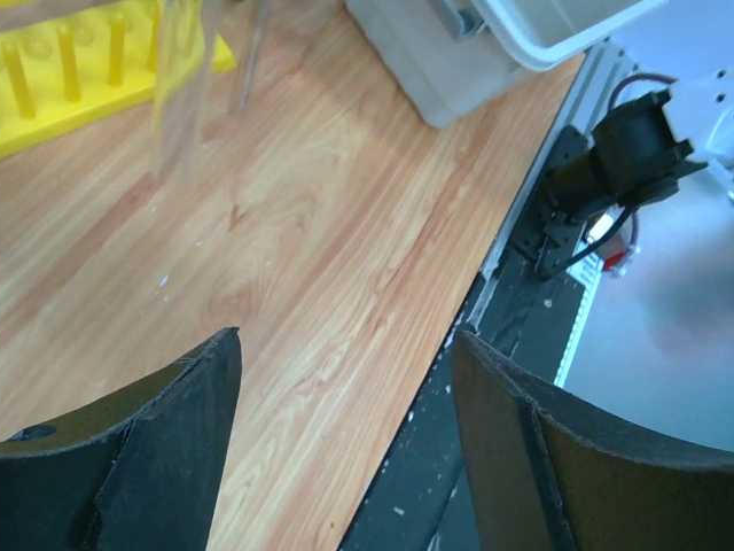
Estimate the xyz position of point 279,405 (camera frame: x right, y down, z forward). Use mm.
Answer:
(-64, 95, 358)

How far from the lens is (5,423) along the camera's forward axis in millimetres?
282

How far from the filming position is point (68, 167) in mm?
338

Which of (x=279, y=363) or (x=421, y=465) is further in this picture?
(x=421, y=465)

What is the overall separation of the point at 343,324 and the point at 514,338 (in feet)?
0.57

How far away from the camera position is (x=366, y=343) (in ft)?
1.32

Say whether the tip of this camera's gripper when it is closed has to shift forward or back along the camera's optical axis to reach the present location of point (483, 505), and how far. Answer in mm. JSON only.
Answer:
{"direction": "back", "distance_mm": 34}

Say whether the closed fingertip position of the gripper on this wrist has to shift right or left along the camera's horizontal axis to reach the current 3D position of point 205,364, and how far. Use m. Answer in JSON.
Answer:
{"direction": "left", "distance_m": 0.029}

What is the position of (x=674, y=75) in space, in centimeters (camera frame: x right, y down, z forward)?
(43.1, -28.0, 70.6)

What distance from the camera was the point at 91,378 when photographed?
309mm

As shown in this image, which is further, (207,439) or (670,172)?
(670,172)

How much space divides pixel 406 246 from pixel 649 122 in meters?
0.23

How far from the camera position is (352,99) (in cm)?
47.0

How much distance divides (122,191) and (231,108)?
0.12 m

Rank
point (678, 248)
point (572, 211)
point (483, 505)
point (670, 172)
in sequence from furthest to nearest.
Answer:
point (678, 248)
point (572, 211)
point (670, 172)
point (483, 505)

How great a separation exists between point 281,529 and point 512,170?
41.3 centimetres

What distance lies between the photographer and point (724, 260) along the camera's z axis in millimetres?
670

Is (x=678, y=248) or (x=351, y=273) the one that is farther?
(x=678, y=248)

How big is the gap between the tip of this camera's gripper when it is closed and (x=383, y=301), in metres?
0.28

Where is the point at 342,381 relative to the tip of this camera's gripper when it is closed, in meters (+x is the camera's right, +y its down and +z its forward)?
(-0.013, 0.064, 0.237)

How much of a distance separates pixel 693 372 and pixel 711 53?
42.0 centimetres

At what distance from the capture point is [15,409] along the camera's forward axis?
0.29 m

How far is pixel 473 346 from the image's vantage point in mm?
130

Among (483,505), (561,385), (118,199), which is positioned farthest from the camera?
(561,385)

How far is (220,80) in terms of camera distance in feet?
1.35

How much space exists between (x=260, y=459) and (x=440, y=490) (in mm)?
148

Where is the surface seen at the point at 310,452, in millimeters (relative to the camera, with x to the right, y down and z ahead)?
(-42, 129, 359)
